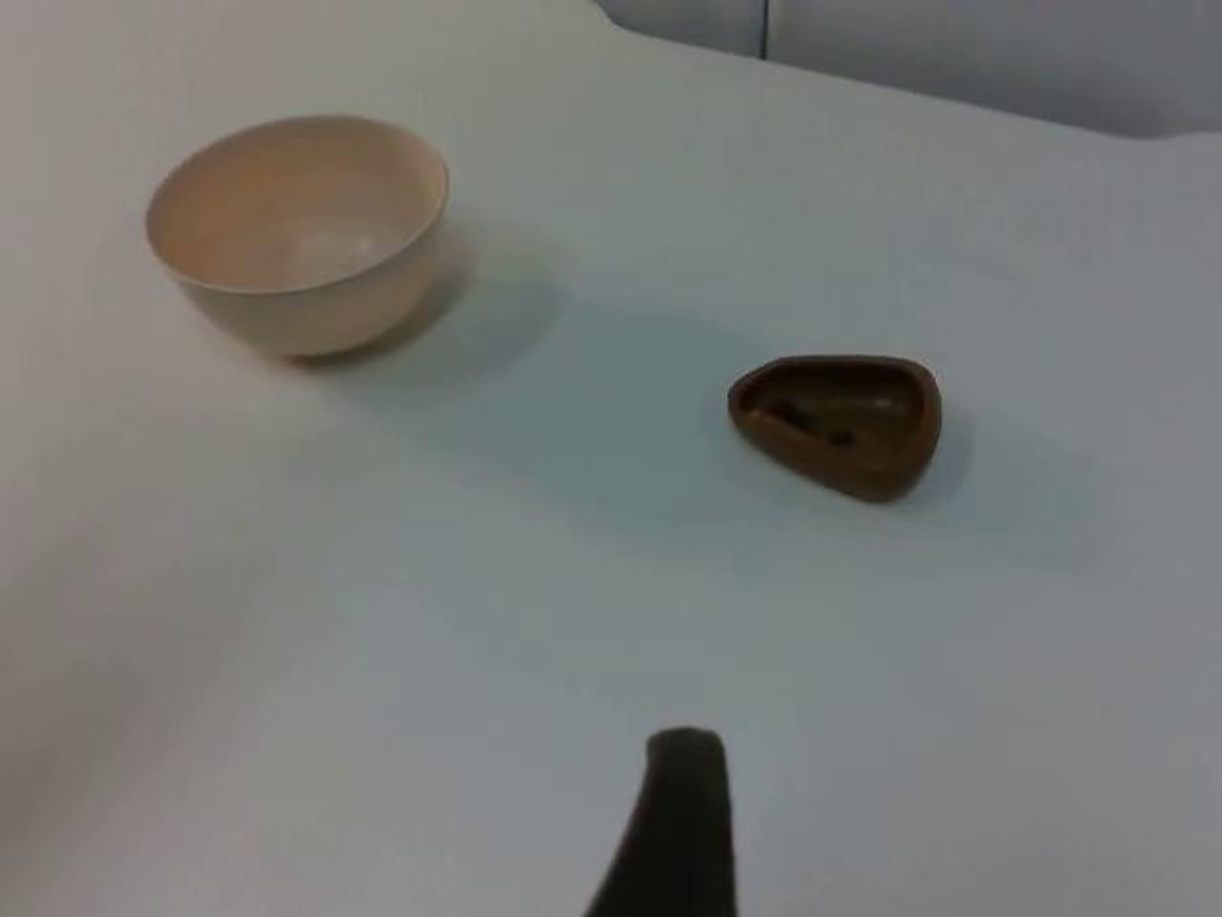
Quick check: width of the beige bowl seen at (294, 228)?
Something like 136mm.

